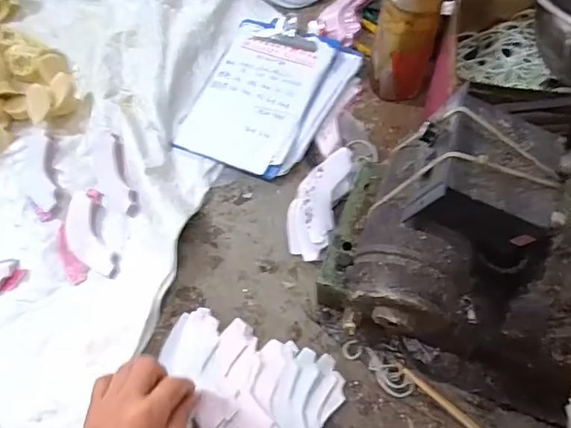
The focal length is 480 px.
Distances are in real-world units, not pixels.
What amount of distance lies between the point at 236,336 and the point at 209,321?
3.6cm

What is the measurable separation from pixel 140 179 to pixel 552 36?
1.449 feet

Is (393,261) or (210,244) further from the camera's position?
(210,244)

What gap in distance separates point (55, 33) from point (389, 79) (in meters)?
0.480

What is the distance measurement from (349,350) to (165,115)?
14.69 inches

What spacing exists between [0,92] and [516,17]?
0.635m

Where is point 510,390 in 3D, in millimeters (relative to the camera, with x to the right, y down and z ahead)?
(210, 165, 448)

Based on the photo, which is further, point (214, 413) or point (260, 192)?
point (260, 192)

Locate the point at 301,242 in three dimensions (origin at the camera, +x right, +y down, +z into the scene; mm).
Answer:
(17, 32, 529)

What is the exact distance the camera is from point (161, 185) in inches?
22.04

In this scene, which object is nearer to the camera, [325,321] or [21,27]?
[325,321]

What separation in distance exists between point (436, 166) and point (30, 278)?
1.503ft

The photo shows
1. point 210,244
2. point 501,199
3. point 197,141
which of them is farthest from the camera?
point 197,141

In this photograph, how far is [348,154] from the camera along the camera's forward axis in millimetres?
555

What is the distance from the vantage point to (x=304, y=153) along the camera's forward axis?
1.931 feet

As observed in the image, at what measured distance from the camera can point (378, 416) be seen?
0.466m

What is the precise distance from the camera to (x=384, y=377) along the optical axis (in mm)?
468

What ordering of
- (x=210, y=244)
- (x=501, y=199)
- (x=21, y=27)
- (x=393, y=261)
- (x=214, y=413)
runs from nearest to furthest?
1. (x=501, y=199)
2. (x=393, y=261)
3. (x=214, y=413)
4. (x=210, y=244)
5. (x=21, y=27)

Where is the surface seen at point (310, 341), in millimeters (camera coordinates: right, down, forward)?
(26, 132, 495)

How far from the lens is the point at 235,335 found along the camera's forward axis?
49.9 centimetres

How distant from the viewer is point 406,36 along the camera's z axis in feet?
1.734

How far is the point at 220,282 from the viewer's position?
536 millimetres

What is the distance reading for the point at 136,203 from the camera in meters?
0.554
